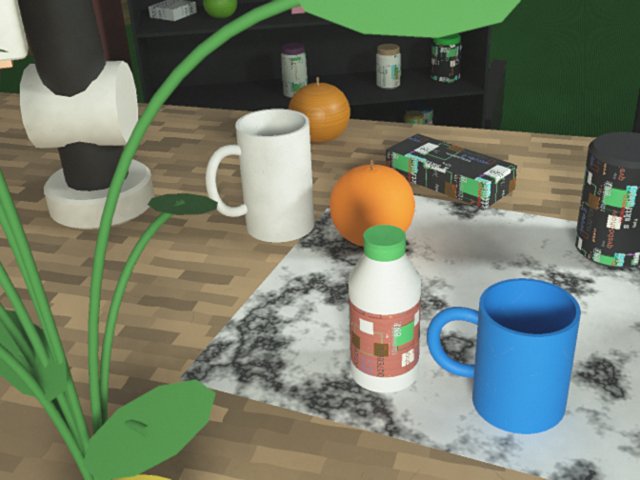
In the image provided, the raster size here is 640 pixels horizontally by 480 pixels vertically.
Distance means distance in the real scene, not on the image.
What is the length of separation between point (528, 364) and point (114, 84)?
487 mm

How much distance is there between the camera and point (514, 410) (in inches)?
21.33

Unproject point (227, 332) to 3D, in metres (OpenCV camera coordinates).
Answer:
(-0.079, 0.079, 0.669)

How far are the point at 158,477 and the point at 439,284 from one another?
1.184 ft

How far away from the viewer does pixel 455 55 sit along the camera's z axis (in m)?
2.004

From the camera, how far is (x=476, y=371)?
22.06 inches

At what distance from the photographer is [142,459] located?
12.02 inches

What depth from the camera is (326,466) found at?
0.536 meters

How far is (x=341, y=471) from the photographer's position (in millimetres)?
531

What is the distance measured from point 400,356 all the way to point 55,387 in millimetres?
308

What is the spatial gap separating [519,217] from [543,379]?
0.318 meters

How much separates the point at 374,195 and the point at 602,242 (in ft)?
0.706

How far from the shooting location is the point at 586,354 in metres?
0.621

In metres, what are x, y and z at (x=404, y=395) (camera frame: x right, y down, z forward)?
(0.064, 0.118, 0.591)

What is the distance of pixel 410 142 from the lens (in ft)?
2.999

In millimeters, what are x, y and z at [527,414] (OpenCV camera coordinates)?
(145, 122, 541)

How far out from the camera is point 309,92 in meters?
0.963
